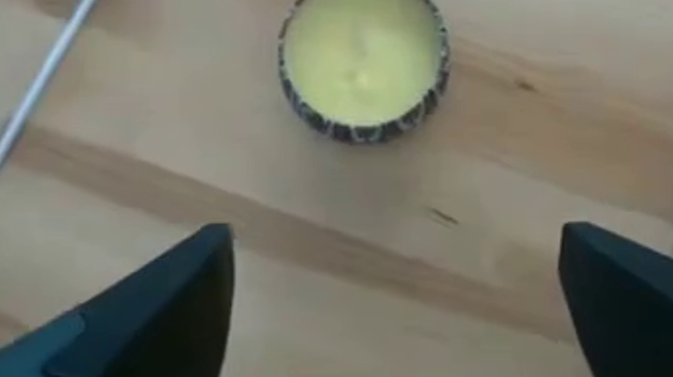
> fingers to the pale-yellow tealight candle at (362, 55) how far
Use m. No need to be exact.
0.13 m.
